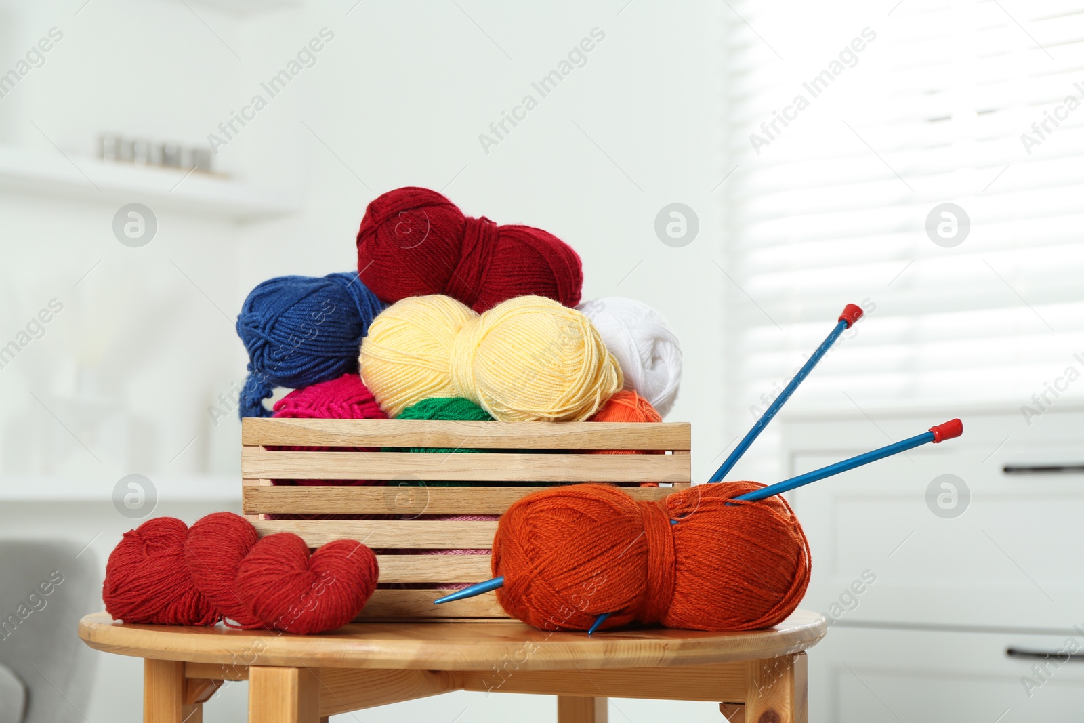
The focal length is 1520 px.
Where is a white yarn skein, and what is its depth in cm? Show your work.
Pixel: (639, 347)
Opposite edges: (605, 297), (675, 399)
Size in pixels = sqrt((675 - 605)^2 + (399 - 297)^2) = 124 px
Actual size: about 9.2 cm
Distance from the camera = focal length * actual size / size in pixels = 1520 * 9.2 / 124 = 112.8 cm
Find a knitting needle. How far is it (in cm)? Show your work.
Pixel: (860, 461)
Opposite edges: (734, 498), (962, 426)
Size in pixels = sqrt((962 - 734)^2 + (498 - 426)^2) = 239 px
Actual size: about 15.3 cm
Distance from the camera = focal length * actual size / size in pixels = 1520 * 15.3 / 239 = 97.3 cm
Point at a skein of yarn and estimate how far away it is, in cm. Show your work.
Pixel: (650, 558)
Opposite edges: (492, 556), (809, 560)
Size in pixels = sqrt((809 - 492)^2 + (560 - 556)^2) = 317 px
Actual size: about 19.8 cm
Distance from the camera = focal length * actual size / size in pixels = 1520 * 19.8 / 317 = 94.9 cm
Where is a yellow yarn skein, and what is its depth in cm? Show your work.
Pixel: (534, 363)
Opposite edges: (453, 350), (622, 376)
Size in pixels = sqrt((622 - 453)^2 + (376 - 350)^2) = 171 px
Actual size: about 11.6 cm
Distance from the camera = focal length * actual size / size in pixels = 1520 * 11.6 / 171 = 103.1 cm
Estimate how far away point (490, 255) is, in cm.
110.4
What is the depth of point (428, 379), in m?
1.054
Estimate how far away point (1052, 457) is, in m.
1.490
